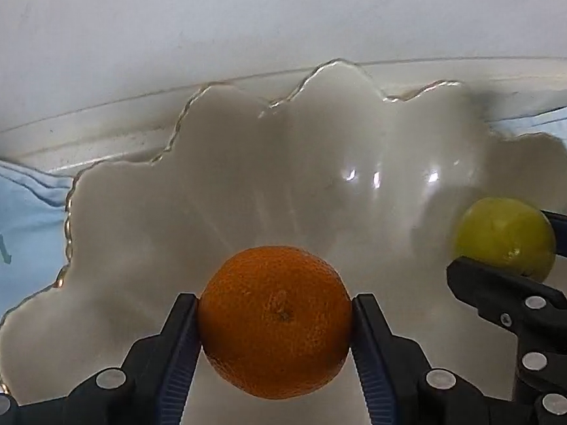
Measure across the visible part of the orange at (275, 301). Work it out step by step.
Actual span ≈ 4.4 cm
Opposite edges: (270, 400), (278, 245)
Span in pixels = sqrt((278 - 270)^2 + (400 - 245)^2) = 155 px
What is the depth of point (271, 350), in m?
0.10
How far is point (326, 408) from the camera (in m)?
0.16
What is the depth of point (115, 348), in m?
0.13
